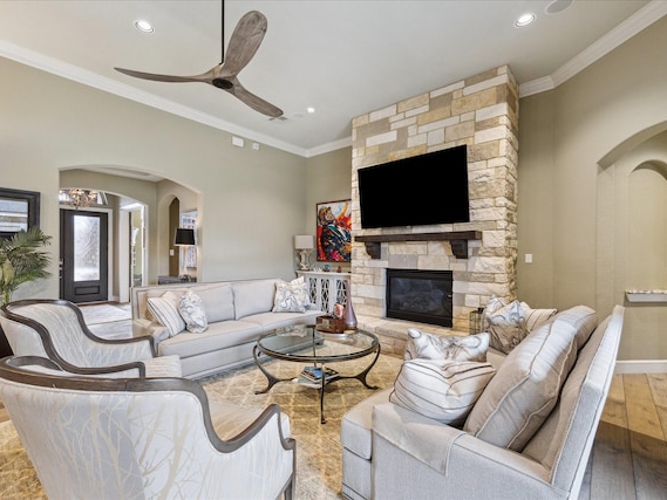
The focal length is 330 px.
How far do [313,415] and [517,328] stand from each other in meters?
1.74

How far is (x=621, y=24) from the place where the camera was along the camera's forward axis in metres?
2.98

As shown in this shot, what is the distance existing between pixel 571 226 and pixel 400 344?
230 centimetres

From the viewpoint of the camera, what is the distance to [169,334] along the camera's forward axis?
307cm

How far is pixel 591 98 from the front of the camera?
11.2ft

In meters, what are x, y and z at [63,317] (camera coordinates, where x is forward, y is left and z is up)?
(2.20, 1.86, -0.47)

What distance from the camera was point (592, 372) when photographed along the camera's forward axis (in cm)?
103

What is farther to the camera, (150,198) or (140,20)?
(150,198)

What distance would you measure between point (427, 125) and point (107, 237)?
25.5 ft

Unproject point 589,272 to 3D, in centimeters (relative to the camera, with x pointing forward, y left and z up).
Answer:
(352, -268, -23)

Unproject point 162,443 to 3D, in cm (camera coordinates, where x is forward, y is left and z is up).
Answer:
(86, 46, -52)

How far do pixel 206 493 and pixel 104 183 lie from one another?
689 centimetres

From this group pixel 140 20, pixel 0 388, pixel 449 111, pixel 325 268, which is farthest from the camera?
pixel 325 268

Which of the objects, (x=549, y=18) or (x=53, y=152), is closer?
(x=549, y=18)

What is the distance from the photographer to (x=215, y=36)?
3011 mm

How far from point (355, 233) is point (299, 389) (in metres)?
2.56

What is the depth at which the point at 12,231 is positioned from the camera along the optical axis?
3.19 metres

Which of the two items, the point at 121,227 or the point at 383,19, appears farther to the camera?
the point at 121,227

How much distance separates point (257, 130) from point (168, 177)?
1.68m

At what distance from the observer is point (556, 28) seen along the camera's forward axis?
3033mm

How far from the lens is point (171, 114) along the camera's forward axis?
14.4ft

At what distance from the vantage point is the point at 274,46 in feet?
10.4

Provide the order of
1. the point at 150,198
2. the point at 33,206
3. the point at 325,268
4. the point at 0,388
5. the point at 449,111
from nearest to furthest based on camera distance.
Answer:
the point at 0,388 < the point at 33,206 < the point at 449,111 < the point at 325,268 < the point at 150,198
